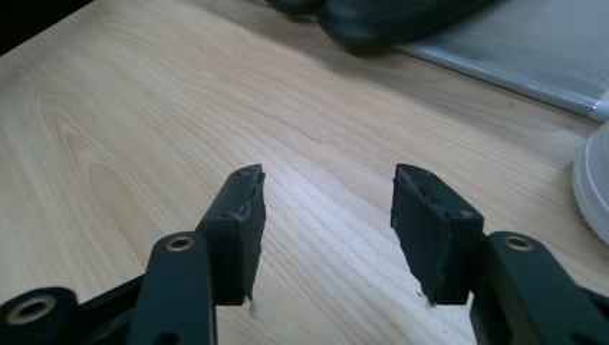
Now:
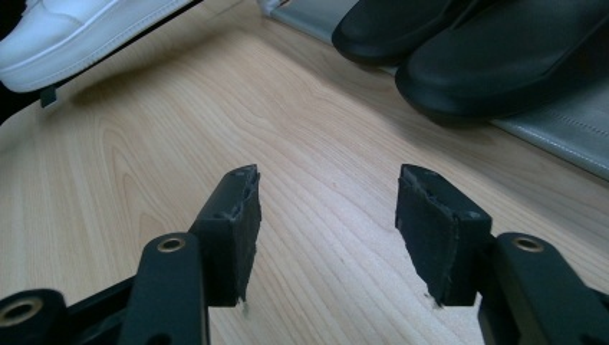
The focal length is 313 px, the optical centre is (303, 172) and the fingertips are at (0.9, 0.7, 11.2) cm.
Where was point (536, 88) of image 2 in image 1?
[427, 12]
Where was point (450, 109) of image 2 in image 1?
[366, 36]
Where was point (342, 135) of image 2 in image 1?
[277, 75]
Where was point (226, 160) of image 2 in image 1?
[172, 109]
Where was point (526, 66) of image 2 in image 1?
out of view
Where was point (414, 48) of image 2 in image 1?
out of view
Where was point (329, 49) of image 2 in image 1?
[262, 8]
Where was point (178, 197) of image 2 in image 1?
[127, 145]
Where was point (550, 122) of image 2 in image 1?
[444, 44]
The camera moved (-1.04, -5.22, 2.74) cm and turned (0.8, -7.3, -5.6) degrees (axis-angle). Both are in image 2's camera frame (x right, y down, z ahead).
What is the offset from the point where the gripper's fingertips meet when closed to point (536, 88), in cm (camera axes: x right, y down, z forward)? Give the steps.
Match in image 1: (427, 12)
Lens distortion: small
With the camera's turn undone = (427, 12) rotated by (-0.8, 7.3, 5.6) degrees = (491, 23)
Disparity in y = 23 - 88 = -65 px
Pixels from centre = 23 - 172 = -149 px
Depth = (focal length × move down - pixels from centre × move ahead) / disparity = (313 × (-5.22) - (-149) × 2.74) / (-65) = (-1633.86 - (-408.26)) / (-65) = -1225.6 / (-65) = 18.9 cm
Right of the camera = (x - centre x) × depth / focal length = (536 - 303) × 18.9 / 313 = 14.1 cm
Down from the camera = (y - centre y) × depth / focal length = (88 - 172) × 18.9 / 313 = -5.1 cm
From the fingertips = (right, down, depth) - fingertips = (14.1, -5.1, 18.9) - (0.9, 0.7, 11.2) = (13.2, -5.8, 7.7) cm
If I closed now, would that point be between the fingertips? no
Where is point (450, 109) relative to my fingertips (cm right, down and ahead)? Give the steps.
Match in image 1: (366, 36)
Lens distortion: small
With the camera's turn undone = (366, 36) rotated by (-0.8, 7.3, 5.6) degrees = (422, 45)
Disparity in y = 45 - 109 = -64 px
Pixels from centre = 45 - 172 = -127 px
Depth = (focal length × move down - pixels from centre × move ahead) / disparity = (313 × (-5.22) - (-127) × 2.74) / (-64) = (-1633.86 - (-347.98)) / (-64) = -1285.88 / (-64) = 20.1 cm
Right of the camera = (x - centre x) × depth / focal length = (450 - 303) × 20.1 / 313 = 9.4 cm
Down from the camera = (y - centre y) × depth / focal length = (109 - 172) × 20.1 / 313 = -4.0 cm
From the fingertips = (right, down, depth) - fingertips = (9.4, -4.0, 20.1) - (0.9, 0.7, 11.2) = (8.5, -4.7, 8.9) cm
If I closed now, would that point be between the fingertips? no
